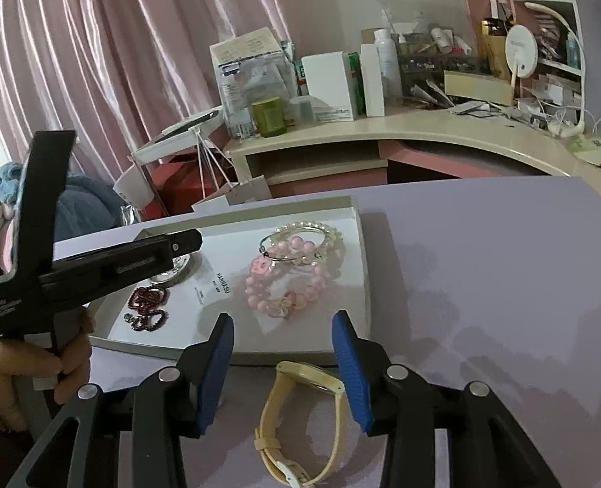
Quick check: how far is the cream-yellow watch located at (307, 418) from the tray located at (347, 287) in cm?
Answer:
11.8
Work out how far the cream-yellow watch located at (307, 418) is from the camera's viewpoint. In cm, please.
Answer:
16.1
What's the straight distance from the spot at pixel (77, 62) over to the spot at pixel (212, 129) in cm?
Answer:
81.1
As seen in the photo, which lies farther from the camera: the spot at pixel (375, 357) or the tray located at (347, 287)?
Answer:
tray located at (347, 287)
